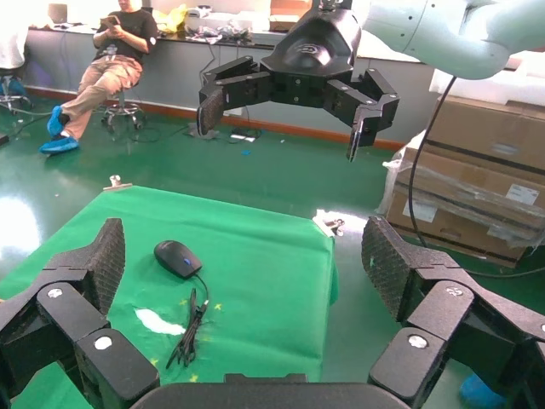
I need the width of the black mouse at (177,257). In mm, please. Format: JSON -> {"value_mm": 58}
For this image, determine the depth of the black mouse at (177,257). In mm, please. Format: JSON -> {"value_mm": 722}
